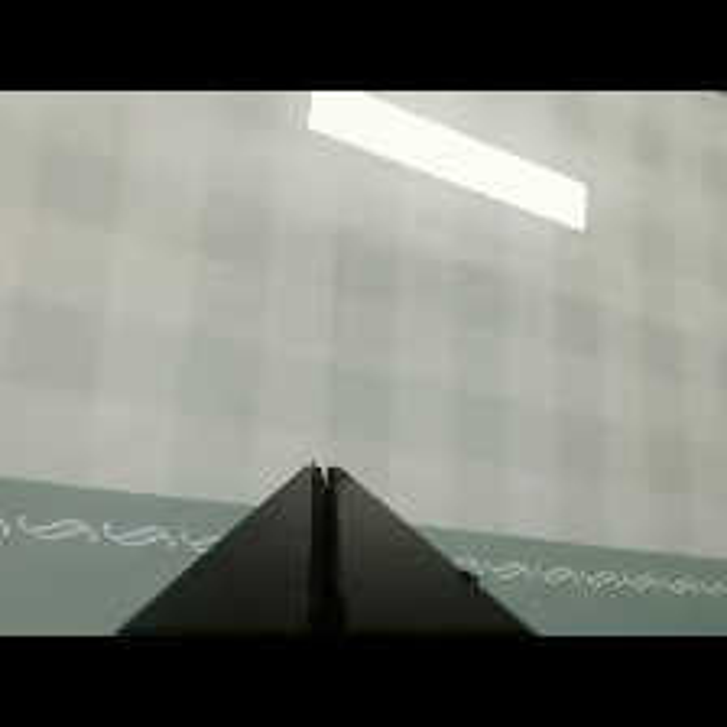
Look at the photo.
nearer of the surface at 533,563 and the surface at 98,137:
the surface at 98,137
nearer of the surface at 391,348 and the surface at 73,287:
the surface at 73,287
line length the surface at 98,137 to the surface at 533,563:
319 mm
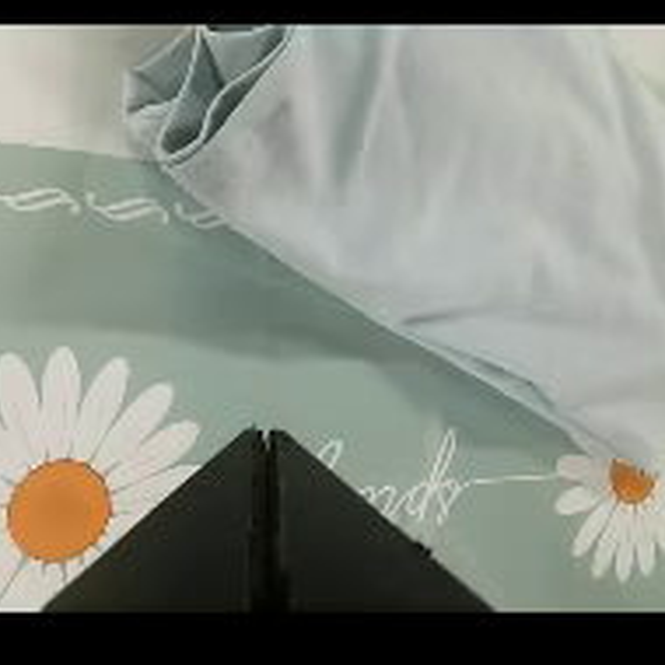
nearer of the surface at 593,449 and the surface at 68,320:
the surface at 68,320
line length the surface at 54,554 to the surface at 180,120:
165 mm
